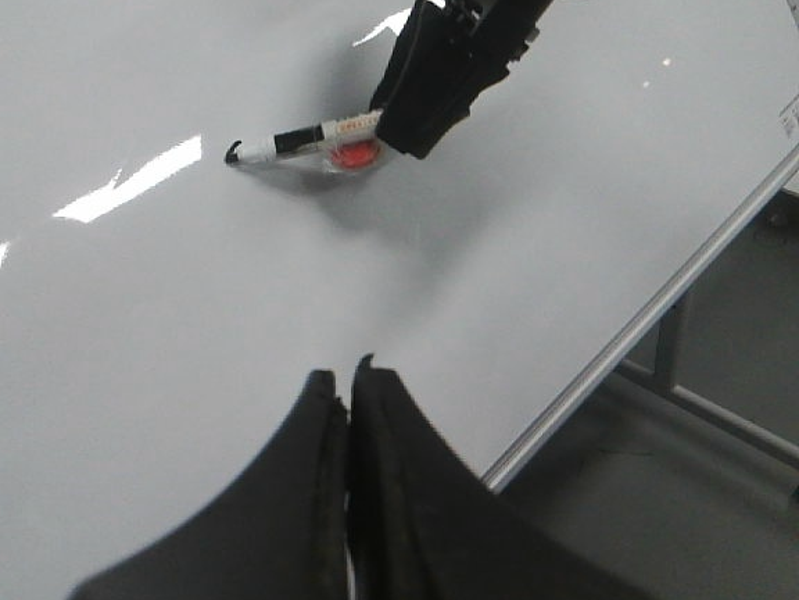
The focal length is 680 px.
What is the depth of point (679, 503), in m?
1.203
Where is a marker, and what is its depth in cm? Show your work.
Position in the image: (329, 135)
Edge pixels: (224, 158), (376, 125)
Apparent span = √((376 − 224)² + (158 − 125)²) = 156 px
Actual span ≈ 9.0 cm
Distance from the camera = focal length × actual span ÷ apparent span = 680 × 9.0 ÷ 156 = 39.2 cm
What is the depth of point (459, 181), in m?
0.466
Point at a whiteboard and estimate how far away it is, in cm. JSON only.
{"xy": [110, 360], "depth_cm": 35.6}
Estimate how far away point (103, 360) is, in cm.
35.4
